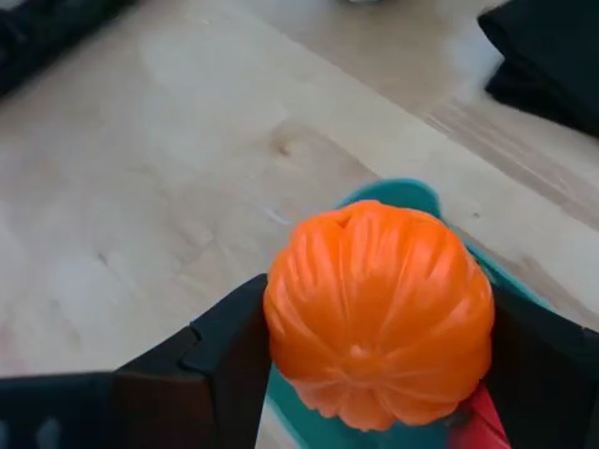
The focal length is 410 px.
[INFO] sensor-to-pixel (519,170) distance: 8.5 in
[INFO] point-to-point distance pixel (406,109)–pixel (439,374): 8.5 in
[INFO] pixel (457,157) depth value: 9.1 in
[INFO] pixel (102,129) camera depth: 12.4 in
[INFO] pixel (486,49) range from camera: 10.2 in
